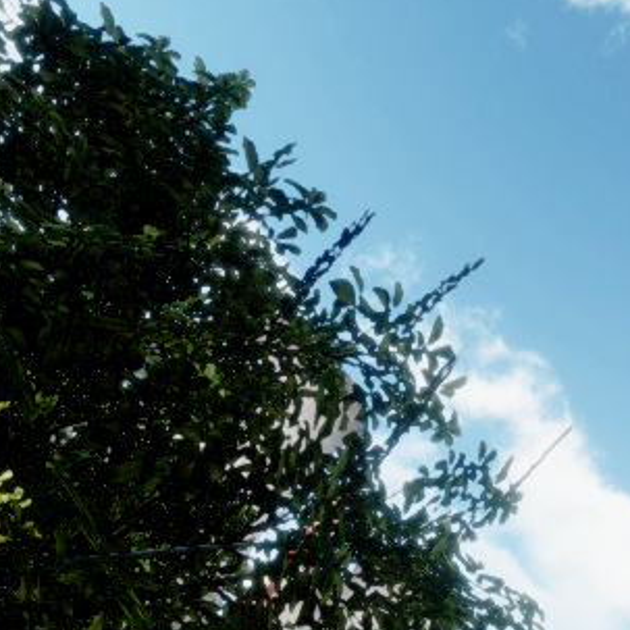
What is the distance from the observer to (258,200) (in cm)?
399

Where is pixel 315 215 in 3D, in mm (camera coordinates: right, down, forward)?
(31, -545, 3929)

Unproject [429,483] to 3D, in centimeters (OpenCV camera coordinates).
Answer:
(118, 172, 646)

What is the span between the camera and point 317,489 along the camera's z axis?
11.9ft

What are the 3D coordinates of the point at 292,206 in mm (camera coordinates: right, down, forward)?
(-99, -590, 3938)

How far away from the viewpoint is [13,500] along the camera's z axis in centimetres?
530

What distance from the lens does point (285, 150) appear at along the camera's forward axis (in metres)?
6.21

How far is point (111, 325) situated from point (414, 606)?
3.42m

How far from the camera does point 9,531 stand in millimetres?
5344

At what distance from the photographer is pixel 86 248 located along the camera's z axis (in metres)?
4.64

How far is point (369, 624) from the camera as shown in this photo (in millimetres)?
4268

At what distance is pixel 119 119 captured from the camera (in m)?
5.23

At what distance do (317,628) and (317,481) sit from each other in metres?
1.17

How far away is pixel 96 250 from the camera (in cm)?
476
